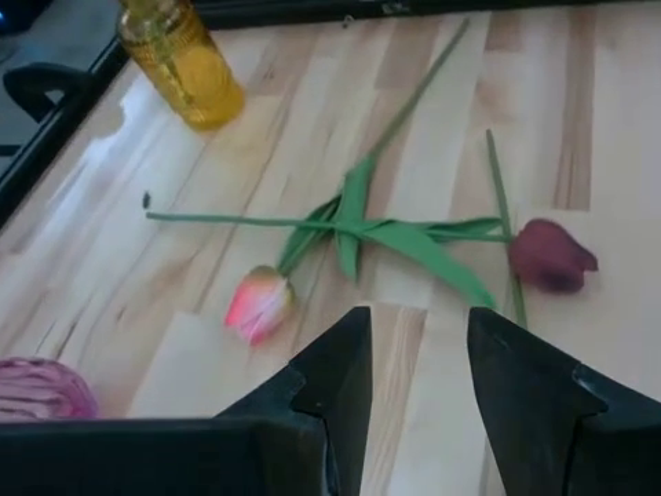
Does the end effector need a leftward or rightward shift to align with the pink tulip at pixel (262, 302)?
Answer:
Left.
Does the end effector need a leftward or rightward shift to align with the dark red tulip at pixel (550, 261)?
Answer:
Right.
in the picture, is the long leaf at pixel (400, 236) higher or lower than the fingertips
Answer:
Higher.
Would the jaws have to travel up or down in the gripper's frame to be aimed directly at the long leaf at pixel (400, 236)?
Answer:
Down.
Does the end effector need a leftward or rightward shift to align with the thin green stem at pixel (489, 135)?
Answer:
Right.
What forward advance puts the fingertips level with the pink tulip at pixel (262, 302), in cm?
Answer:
14.3 centimeters.
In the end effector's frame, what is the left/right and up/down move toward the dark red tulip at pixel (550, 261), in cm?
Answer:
8.1 centimeters to the right / 3.1 centimeters down.
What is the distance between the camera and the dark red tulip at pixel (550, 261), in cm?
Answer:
24.0 centimeters.
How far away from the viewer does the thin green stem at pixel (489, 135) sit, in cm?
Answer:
32.5 centimeters.
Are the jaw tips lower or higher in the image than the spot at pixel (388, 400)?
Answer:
Higher.
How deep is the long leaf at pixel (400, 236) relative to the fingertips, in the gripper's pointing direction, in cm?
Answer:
17.3 centimeters.
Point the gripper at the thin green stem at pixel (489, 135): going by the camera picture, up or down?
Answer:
Up.
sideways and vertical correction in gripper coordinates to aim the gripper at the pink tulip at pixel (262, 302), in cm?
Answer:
8.0 centimeters to the left / 6.3 centimeters down.
